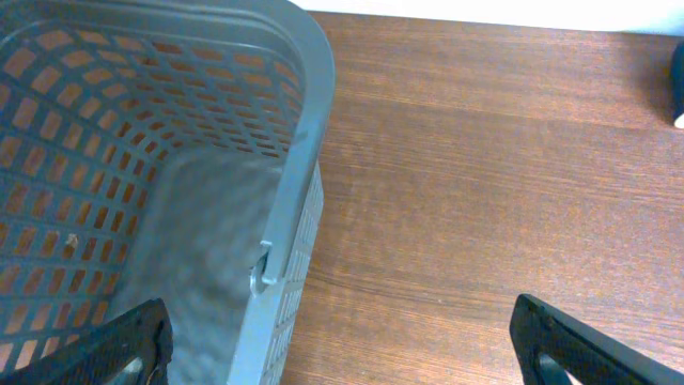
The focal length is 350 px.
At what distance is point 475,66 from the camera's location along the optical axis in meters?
0.507

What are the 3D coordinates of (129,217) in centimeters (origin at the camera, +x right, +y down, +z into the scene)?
(-26.9, 3.1, 43.5)

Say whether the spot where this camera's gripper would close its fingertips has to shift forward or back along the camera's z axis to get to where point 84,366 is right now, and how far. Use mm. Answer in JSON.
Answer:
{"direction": "back", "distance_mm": 29}

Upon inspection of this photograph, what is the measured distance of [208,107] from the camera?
357mm

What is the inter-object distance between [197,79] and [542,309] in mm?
317

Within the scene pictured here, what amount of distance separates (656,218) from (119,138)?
0.657m

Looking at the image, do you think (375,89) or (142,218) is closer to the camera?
(142,218)

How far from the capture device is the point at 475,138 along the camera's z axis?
480mm

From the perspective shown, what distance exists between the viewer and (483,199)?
45.7cm

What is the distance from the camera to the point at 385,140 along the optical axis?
1.616ft

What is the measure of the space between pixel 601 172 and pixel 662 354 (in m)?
0.219

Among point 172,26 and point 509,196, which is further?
point 509,196

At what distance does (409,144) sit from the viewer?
0.487 metres

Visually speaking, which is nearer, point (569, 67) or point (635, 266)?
point (635, 266)

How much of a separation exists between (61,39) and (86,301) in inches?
11.00

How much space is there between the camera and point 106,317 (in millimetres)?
427

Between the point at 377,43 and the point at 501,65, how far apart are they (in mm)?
186

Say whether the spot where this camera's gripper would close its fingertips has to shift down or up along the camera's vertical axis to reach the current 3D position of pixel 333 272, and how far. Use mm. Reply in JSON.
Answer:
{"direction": "down", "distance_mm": 69}

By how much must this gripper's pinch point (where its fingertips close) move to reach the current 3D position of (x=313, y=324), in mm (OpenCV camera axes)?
(-36, 132, 343)

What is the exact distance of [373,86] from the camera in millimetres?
517

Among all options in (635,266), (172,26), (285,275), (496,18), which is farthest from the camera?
(496,18)

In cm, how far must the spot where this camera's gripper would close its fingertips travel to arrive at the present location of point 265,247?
9.4

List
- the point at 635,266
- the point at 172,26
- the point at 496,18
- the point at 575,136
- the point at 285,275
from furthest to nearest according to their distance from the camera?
1. the point at 496,18
2. the point at 575,136
3. the point at 635,266
4. the point at 172,26
5. the point at 285,275

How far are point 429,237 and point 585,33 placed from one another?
0.382 m

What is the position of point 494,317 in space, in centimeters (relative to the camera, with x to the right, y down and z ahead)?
(18.3, 15.0, 41.9)

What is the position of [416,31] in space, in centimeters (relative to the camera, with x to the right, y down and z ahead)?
(11.3, -24.9, 53.3)

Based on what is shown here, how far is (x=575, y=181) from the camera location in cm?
45.0
